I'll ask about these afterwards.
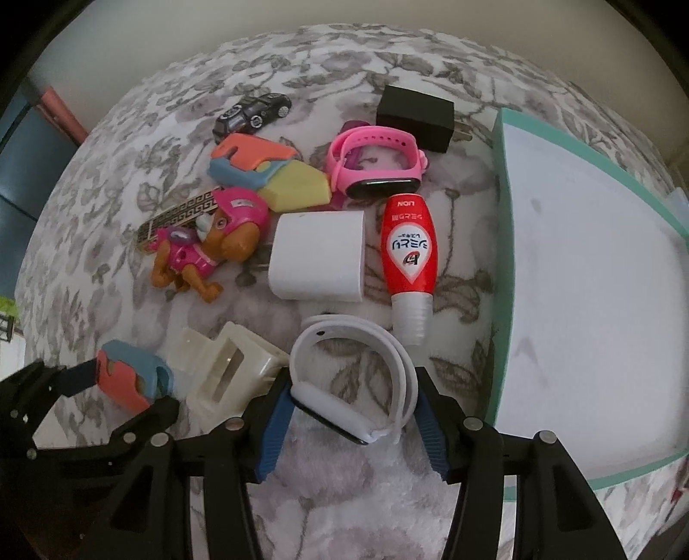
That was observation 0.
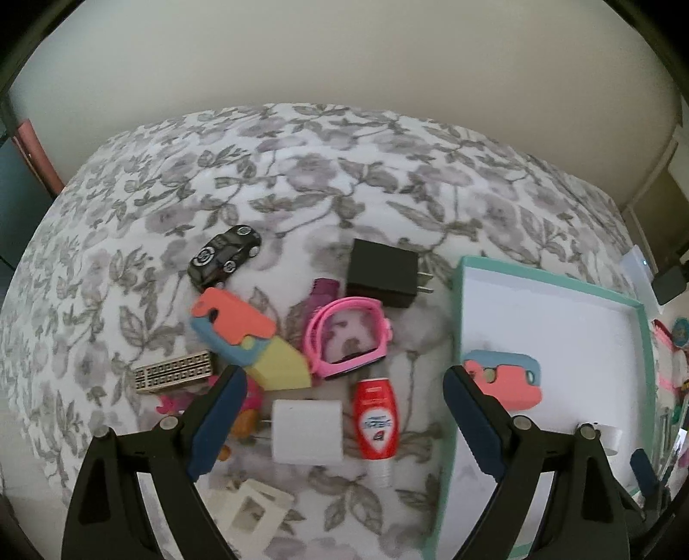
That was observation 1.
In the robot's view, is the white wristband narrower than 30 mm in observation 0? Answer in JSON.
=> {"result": false}
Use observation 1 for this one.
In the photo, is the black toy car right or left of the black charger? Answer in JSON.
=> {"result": "left"}
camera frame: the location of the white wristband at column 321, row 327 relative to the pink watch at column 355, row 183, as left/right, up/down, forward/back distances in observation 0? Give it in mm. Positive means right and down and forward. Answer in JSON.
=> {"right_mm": -15, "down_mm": 71, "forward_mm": -12}
